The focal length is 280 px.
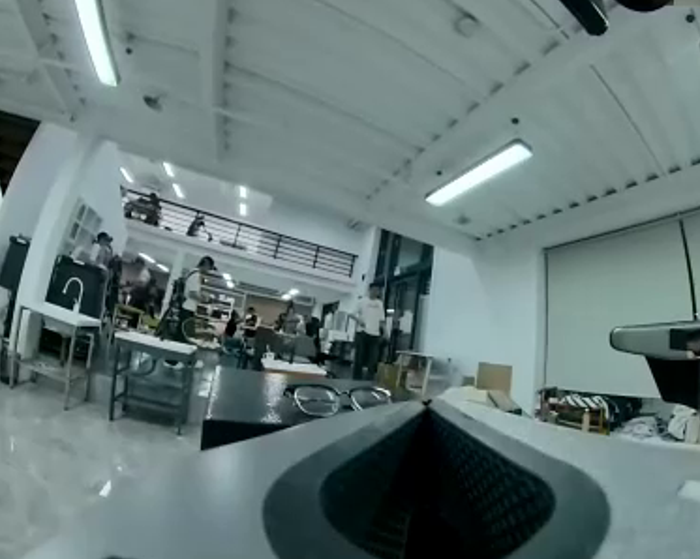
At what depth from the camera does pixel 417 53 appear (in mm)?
2045

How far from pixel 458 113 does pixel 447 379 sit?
12.351 ft

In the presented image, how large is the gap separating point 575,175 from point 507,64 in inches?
72.65

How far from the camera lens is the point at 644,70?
1.160 m

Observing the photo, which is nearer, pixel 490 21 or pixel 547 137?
pixel 490 21

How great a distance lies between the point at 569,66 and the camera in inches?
57.22

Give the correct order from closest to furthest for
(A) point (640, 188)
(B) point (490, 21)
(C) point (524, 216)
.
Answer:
(B) point (490, 21) → (A) point (640, 188) → (C) point (524, 216)

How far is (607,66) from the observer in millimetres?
1344

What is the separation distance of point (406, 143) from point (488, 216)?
189.1cm

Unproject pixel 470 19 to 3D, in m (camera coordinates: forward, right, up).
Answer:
(1.564, 0.813, 2.059)

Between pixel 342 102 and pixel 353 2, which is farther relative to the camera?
pixel 342 102

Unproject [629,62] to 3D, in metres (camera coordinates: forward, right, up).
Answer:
(1.193, 2.183, 1.825)

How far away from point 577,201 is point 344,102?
133.02 inches

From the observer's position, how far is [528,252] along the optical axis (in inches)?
135.33

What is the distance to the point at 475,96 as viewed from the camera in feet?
7.419

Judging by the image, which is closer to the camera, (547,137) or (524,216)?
(547,137)

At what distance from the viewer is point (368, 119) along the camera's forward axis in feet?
9.925

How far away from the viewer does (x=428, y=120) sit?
2.775m

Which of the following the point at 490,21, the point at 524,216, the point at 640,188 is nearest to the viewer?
the point at 490,21

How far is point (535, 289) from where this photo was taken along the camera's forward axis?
320.7 cm

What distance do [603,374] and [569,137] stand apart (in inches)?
107.46

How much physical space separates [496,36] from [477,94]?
0.651 meters

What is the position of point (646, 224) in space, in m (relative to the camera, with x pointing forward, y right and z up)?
(2.046, 3.303, 0.593)
